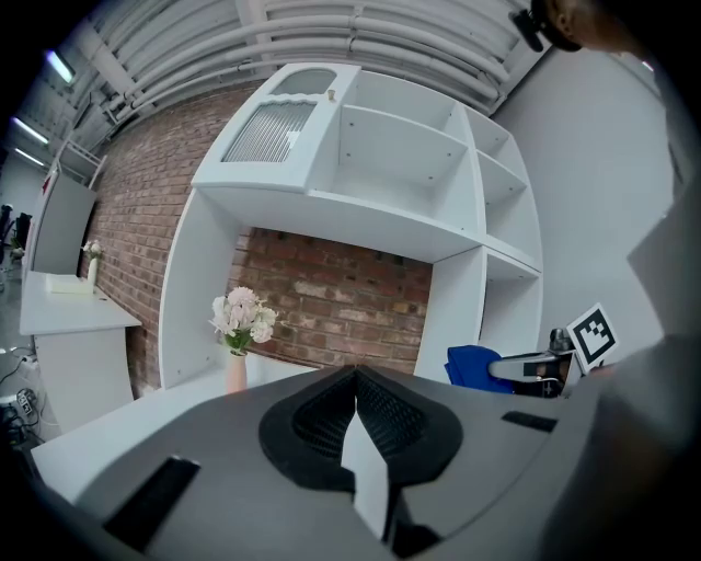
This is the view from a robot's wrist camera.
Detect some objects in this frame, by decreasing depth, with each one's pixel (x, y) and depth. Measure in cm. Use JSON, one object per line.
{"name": "pink vase", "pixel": [237, 377], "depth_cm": 33.5}
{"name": "white flower bouquet", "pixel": [242, 318], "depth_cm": 29.2}

